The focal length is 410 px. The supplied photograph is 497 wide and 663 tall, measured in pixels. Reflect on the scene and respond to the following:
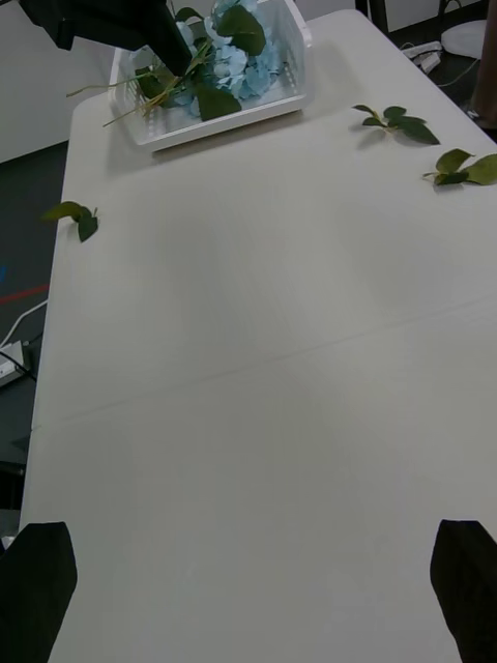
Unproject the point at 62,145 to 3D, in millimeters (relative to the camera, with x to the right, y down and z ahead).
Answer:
(-1136, -1179, 2537)

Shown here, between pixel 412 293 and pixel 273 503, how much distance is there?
29.4 cm

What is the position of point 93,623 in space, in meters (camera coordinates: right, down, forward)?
(-0.140, 0.273, 0.378)

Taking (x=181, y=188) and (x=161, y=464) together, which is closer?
(x=161, y=464)

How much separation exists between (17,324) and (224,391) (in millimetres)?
1600

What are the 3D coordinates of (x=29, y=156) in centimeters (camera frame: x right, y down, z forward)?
(-136.3, -112.3, 257.0)

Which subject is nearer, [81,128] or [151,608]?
[151,608]

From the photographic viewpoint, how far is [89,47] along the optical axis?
2.112m

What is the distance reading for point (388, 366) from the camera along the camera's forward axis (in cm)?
45.0

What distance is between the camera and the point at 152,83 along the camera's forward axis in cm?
81.8

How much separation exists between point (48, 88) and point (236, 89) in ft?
6.679

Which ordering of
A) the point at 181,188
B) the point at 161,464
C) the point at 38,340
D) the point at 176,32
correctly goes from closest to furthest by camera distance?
the point at 176,32, the point at 161,464, the point at 181,188, the point at 38,340

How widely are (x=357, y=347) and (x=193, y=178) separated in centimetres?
44.7

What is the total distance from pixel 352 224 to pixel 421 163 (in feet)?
0.528

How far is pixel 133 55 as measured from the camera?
2.690ft

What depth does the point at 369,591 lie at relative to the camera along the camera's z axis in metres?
0.344

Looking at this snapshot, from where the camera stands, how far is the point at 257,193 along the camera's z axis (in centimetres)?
66.3

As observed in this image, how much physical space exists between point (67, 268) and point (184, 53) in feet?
1.407

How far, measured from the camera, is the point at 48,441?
1.630 ft

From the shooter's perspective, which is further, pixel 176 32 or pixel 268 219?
pixel 268 219

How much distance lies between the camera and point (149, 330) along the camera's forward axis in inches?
21.87

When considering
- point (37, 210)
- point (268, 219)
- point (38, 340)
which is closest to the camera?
point (268, 219)

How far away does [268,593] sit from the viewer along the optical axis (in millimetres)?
359
